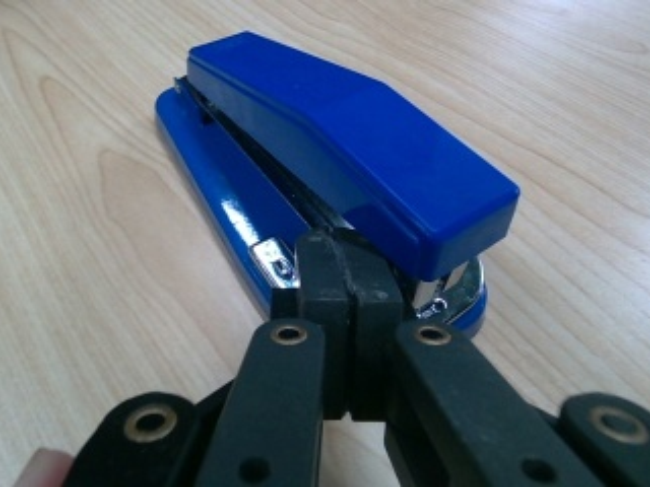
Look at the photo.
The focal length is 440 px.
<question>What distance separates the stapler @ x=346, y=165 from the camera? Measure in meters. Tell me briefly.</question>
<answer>From where the picture was taken, the stapler @ x=346, y=165 is about 0.087 meters away.</answer>
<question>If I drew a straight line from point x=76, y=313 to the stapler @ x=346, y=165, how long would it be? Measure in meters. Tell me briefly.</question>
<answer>Straight-line distance, point x=76, y=313 to the stapler @ x=346, y=165: 0.094 meters.</answer>
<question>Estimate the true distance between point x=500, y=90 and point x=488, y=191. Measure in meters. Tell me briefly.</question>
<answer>The estimated distance from point x=488, y=191 to point x=500, y=90 is 0.133 meters.</answer>
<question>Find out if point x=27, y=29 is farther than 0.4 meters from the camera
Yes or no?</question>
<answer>No.</answer>
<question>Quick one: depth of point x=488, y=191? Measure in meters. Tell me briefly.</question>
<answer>From the viewpoint of this photo, point x=488, y=191 is 0.081 meters away.</answer>
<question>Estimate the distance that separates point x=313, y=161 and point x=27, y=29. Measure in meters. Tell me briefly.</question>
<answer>distance from point x=313, y=161 to point x=27, y=29 is roughly 0.202 meters</answer>
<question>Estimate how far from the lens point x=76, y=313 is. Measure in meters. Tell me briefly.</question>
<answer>Seen from the camera, point x=76, y=313 lies at a depth of 0.126 meters.</answer>
